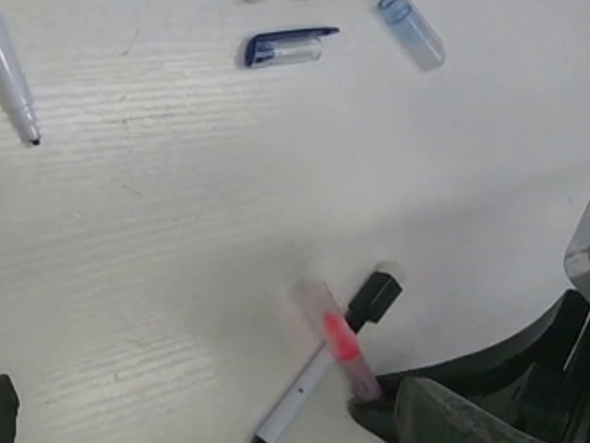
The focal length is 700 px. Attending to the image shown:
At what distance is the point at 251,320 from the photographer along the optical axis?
1.010ft

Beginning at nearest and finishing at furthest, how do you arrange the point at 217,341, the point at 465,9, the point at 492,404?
1. the point at 492,404
2. the point at 217,341
3. the point at 465,9

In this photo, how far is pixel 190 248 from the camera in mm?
290

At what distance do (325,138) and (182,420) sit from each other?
0.141 meters

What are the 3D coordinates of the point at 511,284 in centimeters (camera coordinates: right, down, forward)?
(12.2, 3.6, 40.6)

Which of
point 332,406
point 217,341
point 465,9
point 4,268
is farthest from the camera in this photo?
point 465,9

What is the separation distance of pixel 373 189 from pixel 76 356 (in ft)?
0.531

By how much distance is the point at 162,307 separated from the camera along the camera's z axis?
28.3 cm

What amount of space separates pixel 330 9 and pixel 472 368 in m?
0.169

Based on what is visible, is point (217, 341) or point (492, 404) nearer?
point (492, 404)

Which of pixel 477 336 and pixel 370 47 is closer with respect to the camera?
pixel 370 47

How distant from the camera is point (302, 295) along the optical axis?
0.323m

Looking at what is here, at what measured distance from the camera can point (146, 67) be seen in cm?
27.9

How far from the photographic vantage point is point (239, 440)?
12.01 inches

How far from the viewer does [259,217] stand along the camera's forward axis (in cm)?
30.9

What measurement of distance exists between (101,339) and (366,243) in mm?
138

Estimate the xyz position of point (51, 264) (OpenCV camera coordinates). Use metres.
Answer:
(-0.092, 0.016, 0.257)

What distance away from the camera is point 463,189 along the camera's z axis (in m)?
0.380

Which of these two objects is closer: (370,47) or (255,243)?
(255,243)

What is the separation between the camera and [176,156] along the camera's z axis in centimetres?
28.6

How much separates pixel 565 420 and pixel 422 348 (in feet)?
0.449

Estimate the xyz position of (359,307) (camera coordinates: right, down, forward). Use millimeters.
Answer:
(30, 41, 334)

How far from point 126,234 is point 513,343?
0.160 m
